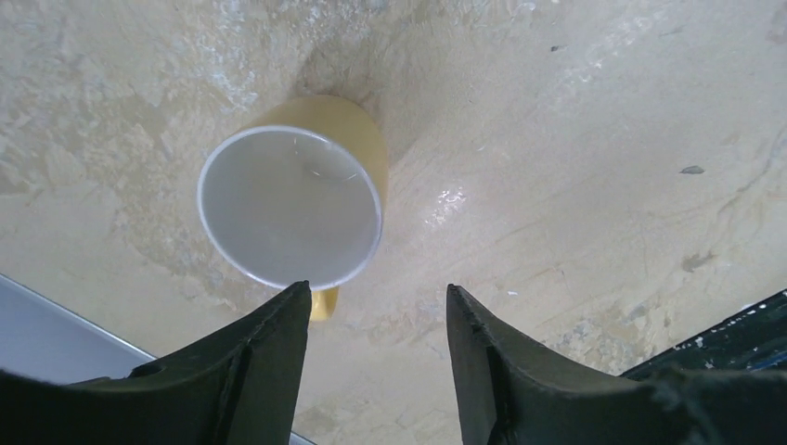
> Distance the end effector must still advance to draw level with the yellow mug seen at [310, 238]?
5 cm
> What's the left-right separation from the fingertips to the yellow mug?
left by 4 cm
